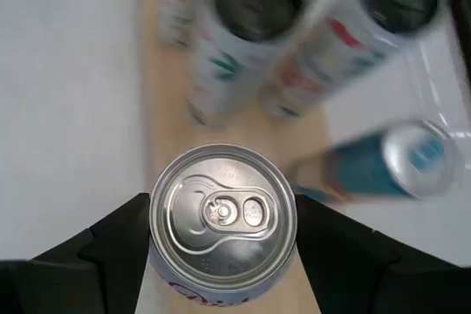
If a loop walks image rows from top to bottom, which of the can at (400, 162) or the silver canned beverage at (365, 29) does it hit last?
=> the can
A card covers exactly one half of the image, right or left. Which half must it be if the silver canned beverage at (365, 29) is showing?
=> left
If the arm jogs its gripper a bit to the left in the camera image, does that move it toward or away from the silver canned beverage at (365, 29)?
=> away from
